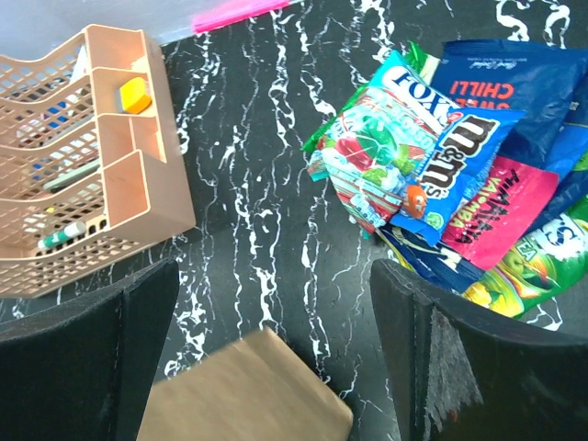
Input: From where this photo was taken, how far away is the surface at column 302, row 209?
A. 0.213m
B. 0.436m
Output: B.
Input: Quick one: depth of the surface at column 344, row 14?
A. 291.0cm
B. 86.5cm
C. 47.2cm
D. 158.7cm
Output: C.
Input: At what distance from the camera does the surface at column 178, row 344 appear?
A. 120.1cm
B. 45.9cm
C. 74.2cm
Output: B.
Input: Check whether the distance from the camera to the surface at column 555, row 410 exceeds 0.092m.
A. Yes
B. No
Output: B.
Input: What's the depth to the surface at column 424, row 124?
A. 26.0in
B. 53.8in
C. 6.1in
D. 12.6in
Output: D.
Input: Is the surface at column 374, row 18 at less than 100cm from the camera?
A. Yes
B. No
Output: A.
